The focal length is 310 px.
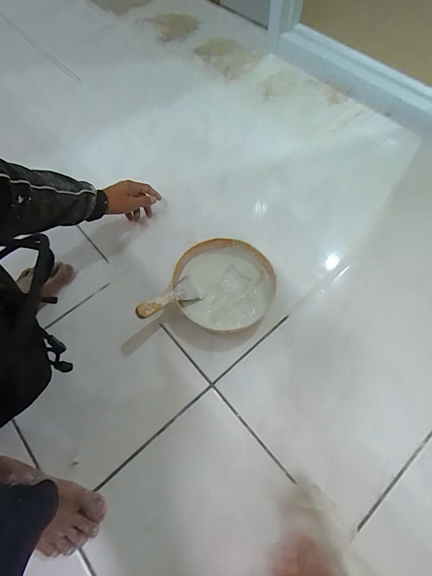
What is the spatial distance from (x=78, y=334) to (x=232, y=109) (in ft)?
2.626

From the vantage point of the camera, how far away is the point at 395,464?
19.54 inches

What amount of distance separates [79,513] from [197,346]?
312 millimetres

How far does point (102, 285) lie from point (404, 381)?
2.010ft

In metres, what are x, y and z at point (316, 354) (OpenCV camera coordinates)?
(0.190, 0.126, 0.586)

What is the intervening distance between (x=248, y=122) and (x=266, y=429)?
85.6 centimetres

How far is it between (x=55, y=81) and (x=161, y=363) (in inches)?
37.57

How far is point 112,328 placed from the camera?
60.1 cm

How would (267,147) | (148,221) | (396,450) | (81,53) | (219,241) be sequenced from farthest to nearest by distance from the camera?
(81,53) > (267,147) > (148,221) > (219,241) > (396,450)

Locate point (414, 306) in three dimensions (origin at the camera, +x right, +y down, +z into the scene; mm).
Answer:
(393, 36, 614)

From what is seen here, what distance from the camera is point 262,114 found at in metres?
0.963

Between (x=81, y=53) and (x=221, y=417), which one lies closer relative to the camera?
(x=221, y=417)

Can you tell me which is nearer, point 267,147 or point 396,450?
point 396,450

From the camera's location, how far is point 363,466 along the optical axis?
49.8 cm

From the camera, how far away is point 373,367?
1.864 feet

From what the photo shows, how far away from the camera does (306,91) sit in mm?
984

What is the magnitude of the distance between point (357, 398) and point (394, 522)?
0.580ft

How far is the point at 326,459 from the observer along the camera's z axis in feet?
1.659

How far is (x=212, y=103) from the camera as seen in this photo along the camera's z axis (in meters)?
0.972

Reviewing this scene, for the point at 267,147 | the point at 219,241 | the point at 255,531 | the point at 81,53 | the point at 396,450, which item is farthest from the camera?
the point at 81,53

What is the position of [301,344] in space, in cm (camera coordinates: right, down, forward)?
(16.5, 10.8, 59.5)

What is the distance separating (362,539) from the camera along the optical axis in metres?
0.452

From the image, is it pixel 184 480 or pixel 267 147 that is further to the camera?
pixel 267 147
